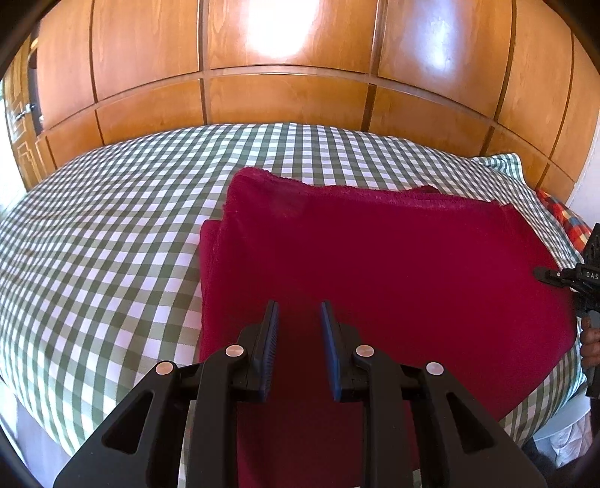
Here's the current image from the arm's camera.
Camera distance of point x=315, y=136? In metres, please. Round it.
0.39
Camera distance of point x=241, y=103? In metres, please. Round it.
0.46
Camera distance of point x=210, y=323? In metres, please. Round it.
0.12
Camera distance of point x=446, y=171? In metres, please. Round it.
0.36
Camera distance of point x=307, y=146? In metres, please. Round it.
0.36
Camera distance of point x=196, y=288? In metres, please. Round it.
0.17
